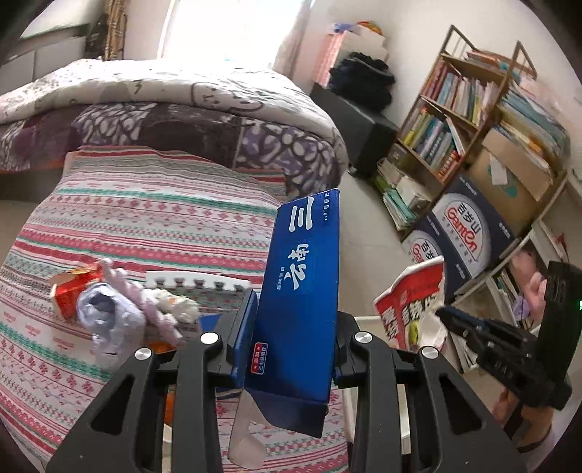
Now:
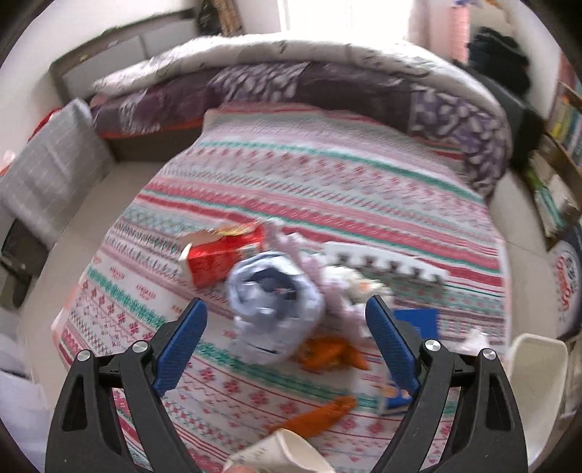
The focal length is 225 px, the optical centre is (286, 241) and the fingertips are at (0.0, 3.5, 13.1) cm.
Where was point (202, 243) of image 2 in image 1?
[63, 282]
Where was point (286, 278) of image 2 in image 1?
[109, 299]
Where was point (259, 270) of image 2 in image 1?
[93, 296]
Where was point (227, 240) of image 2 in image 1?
[79, 278]
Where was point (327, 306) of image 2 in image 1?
[147, 319]
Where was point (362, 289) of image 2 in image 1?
[171, 303]
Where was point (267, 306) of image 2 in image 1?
[101, 319]
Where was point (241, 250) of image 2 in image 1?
[88, 284]
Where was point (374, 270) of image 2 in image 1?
[185, 288]
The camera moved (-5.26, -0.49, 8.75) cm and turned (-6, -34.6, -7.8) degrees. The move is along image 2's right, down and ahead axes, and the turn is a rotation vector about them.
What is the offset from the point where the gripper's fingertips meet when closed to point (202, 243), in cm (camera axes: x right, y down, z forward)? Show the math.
Same point in image 1: (63, 282)
Lens distortion: too large to triangulate
Depth: about 22.6 cm
Right of the camera: about -8.9 cm
Down from the camera: about 0.2 cm
Offset = (right, down, depth) - fingertips = (-8.9, 0.2, 22.6) - (0.0, 3.5, 13.1) = (-8.9, -3.3, 9.5) cm
Is that point where the fingertips would close? no
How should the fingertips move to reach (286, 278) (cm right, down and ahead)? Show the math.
Same point in image 1: (109, 299)
Lens distortion: too large to triangulate
Depth: about 13.8 cm
Right of the camera = (x - centre x) * depth / focal length = (286 - 286) * 13.8 / 225 = 0.0 cm
Down from the camera = (y - centre y) * depth / focal length = (278 - 241) * 13.8 / 225 = 2.3 cm
Offset = (right, down, depth) - fingertips = (0.0, 2.3, 13.8) - (0.0, 3.5, 13.1) = (0.0, -1.2, 0.7) cm
Is that point where the fingertips would close? maybe
